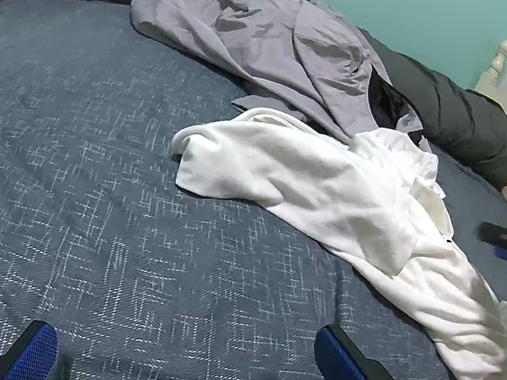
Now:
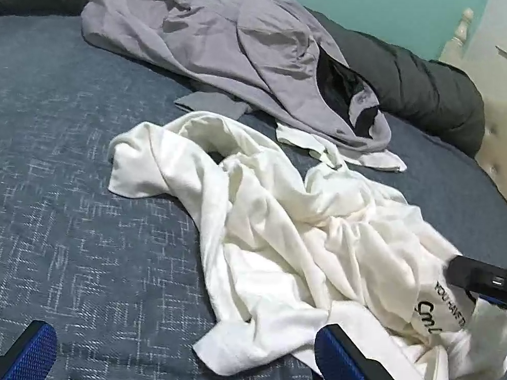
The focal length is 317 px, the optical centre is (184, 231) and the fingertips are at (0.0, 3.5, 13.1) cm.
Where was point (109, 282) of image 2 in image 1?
[176, 291]
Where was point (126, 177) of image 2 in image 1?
[199, 171]
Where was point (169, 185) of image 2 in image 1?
[242, 187]
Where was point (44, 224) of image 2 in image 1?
[100, 216]
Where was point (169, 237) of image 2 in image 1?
[239, 245]
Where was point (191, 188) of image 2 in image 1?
[264, 193]
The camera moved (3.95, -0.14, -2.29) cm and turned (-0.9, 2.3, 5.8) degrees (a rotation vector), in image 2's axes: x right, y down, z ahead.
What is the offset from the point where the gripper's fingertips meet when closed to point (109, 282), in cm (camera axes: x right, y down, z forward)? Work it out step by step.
Match in image 1: (176, 291)
Lens distortion: small
With the camera's turn undone = (176, 291) rotated by (0.9, -2.3, -5.8) degrees = (169, 287)
Shift in x = 169 - 109 = 60 px
Pixels from centre = 169 - 184 = -15 px
Depth = (focal length * move right - pixels from centre * move ahead) / shift = (317 * 3.95 - (-15) * (-2.29)) / 60 = (1252.15 - 34.35) / 60 = 1217.8 / 60 = 20.3 cm
Right of the camera ~ -4.9 cm
Down from the camera ~ 3.4 cm
From the fingertips = (right, down, depth) - fingertips = (-4.9, 3.4, 20.3) - (0.0, 3.5, 13.1) = (-4.9, -0.1, 7.2) cm
If I closed now, would that point be between the fingertips? no
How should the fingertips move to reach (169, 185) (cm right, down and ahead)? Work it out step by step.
Match in image 1: (242, 187)
Lens distortion: small
With the camera's turn undone = (242, 187) rotated by (0.9, -2.3, -5.8) degrees = (224, 177)
Shift in x = 224 - 169 = 55 px
Pixels from centre = 224 - 184 = 40 px
Depth = (focal length * move right - pixels from centre * move ahead) / shift = (317 * 3.95 - 40 * (-2.29)) / 55 = (1252.15 - (-91.6)) / 55 = 1343.75 / 55 = 24.4 cm
Right of the camera = (x - centre x) * depth / focal length = (169 - 184) * 24.4 / 317 = -1.2 cm
Down from the camera = (y - centre y) * depth / focal length = (185 - 231) * 24.4 / 317 = -3.5 cm
From the fingertips = (right, down, depth) - fingertips = (-1.2, -3.5, 24.4) - (0.0, 3.5, 13.1) = (-1.2, -7.0, 11.3) cm
If I closed now, would that point be between the fingertips? no
